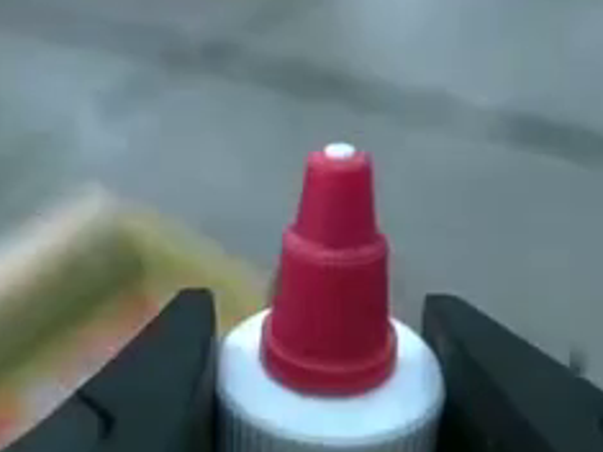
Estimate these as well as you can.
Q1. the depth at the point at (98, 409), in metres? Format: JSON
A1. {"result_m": 0.072}

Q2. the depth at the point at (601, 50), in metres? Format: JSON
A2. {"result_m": 2.454}

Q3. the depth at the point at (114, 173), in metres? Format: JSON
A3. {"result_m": 2.661}

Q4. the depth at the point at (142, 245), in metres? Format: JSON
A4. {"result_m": 0.604}

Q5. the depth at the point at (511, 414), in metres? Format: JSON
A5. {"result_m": 0.077}

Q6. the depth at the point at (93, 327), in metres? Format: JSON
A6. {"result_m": 0.589}

